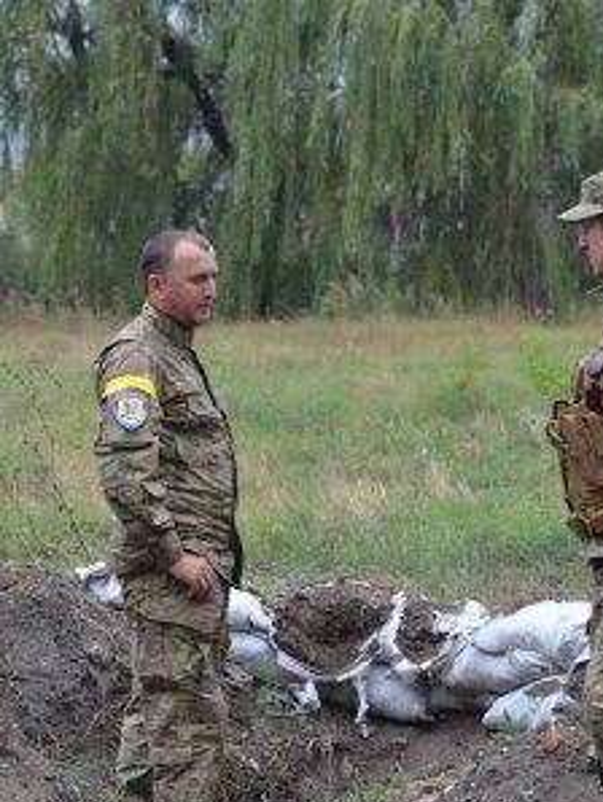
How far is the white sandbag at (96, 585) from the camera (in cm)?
920.3
